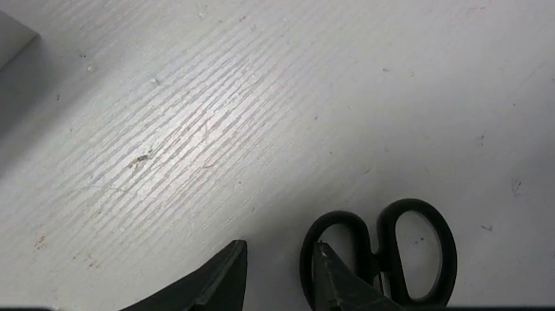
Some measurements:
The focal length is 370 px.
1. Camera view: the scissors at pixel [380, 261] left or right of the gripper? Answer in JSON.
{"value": "right"}
